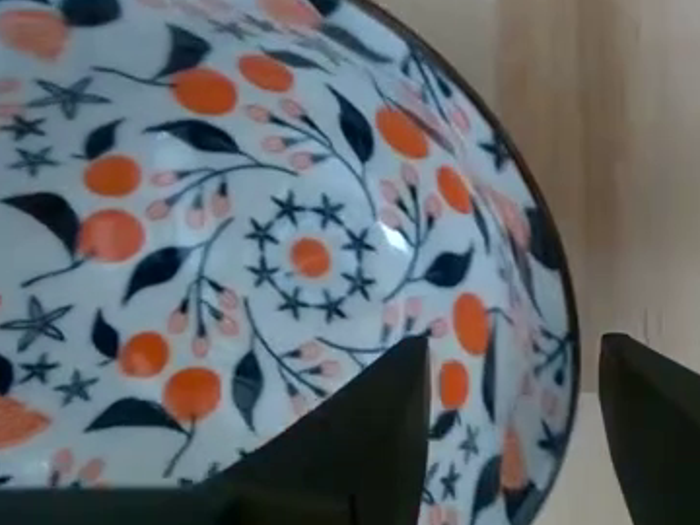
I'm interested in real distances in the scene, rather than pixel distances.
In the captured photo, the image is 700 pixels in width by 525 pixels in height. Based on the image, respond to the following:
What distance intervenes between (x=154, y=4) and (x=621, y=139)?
9.0cm

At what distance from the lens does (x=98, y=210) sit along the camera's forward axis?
0.142 metres

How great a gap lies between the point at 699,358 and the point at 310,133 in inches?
4.00

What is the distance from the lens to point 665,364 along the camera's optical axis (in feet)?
0.282

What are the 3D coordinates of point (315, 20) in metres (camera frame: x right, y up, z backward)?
(-0.004, 0.034, -0.091)

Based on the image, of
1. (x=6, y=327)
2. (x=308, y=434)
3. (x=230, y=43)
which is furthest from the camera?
(x=6, y=327)

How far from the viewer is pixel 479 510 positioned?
0.107m

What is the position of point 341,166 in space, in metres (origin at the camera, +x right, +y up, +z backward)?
(-0.001, 0.021, -0.136)

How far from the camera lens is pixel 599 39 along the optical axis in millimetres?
121

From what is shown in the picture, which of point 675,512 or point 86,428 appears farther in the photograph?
point 86,428

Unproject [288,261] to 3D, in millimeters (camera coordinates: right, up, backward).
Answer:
(-13, 0, -150)

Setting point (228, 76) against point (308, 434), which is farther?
point (228, 76)

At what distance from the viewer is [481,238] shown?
119 mm

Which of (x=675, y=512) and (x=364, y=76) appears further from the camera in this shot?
(x=364, y=76)

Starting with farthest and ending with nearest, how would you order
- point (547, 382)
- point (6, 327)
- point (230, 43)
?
point (6, 327)
point (230, 43)
point (547, 382)

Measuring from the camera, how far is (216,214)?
0.149 m

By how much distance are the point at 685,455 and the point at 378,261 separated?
0.084 metres

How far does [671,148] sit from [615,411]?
0.205 feet

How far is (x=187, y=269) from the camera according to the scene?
0.503ft

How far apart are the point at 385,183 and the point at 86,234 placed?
0.210ft

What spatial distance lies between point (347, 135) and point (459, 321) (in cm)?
4.5

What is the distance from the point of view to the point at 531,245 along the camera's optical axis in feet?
0.279

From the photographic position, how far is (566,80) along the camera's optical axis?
0.125 meters
